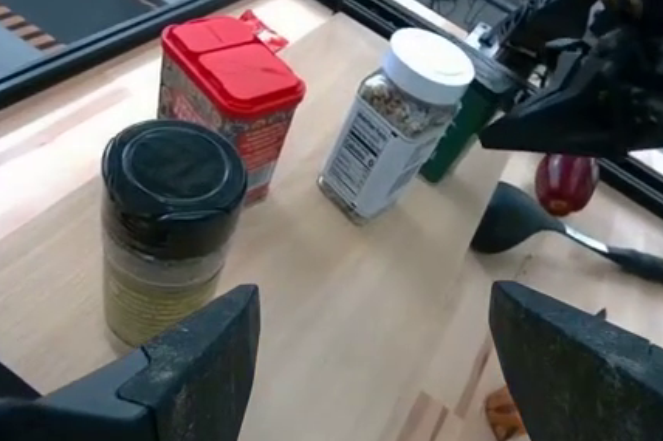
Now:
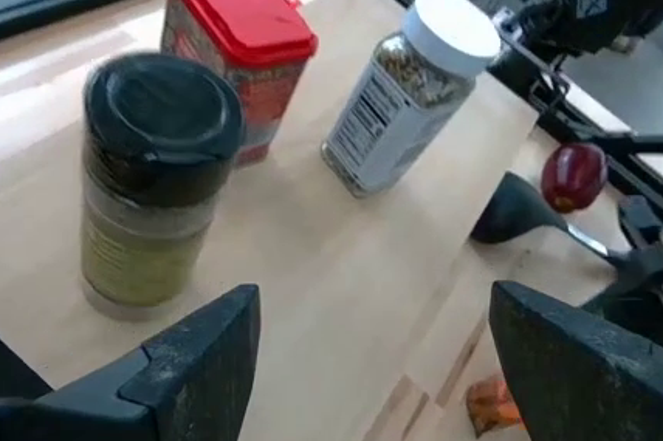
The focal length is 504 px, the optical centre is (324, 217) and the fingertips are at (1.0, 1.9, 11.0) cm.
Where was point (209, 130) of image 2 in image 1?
[215, 187]
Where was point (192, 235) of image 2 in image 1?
[207, 281]
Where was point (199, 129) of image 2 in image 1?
[205, 186]
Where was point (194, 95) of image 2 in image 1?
[198, 155]
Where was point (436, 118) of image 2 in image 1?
[422, 144]
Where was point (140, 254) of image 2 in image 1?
[160, 303]
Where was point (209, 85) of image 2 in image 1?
[211, 145]
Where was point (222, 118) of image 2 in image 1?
[225, 174]
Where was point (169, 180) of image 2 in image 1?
[182, 234]
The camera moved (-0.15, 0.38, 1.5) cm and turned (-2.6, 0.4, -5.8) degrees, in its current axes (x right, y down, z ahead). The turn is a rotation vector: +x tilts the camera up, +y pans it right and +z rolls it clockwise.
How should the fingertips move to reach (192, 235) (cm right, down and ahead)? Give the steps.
Match in image 1: (207, 281)
Lens distortion: small, but the shift is too small to rely on once the turn is undone
Estimated depth ≈ 16.5 cm
Right of the camera = (x − centre x) × depth / focal length = (192 − 324) × 16.5 / 504 = -4.3 cm
Down from the camera = (y − centre y) × depth / focal length = (235 − 217) × 16.5 / 504 = 0.6 cm
Offset = (right, down, depth) − fingertips = (-4.3, 0.6, 16.5) − (1.0, 1.9, 11.0) = (-5.3, -1.3, 5.5) cm
Between the fingers? no
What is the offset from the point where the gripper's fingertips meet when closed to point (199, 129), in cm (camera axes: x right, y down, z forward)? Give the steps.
Match in image 1: (205, 186)
Lens distortion: small
With the camera's turn undone = (205, 186) rotated by (2.6, -0.4, 5.8) degrees = (206, 151)
Parallax in y = 151 − 129 = 22 px
Pixels from centre = 151 − 217 = -66 px
Depth = (focal length × move down − pixels from centre × move ahead) / parallax = (504 × 0.38 − (-66) × 1.5) / 22 = (191.52 − (-99)) / 22 = 290.52 / 22 = 13.2 cm
Right of the camera = (x − centre x) × depth / focal length = (199 − 324) × 13.2 / 504 = -3.3 cm
Down from the camera = (y − centre y) × depth / focal length = (129 − 217) × 13.2 / 504 = -2.3 cm
Offset = (right, down, depth) − fingertips = (-3.3, -2.3, 13.2) − (1.0, 1.9, 11.0) = (-4.3, -4.2, 2.2) cm
Between the fingers? no
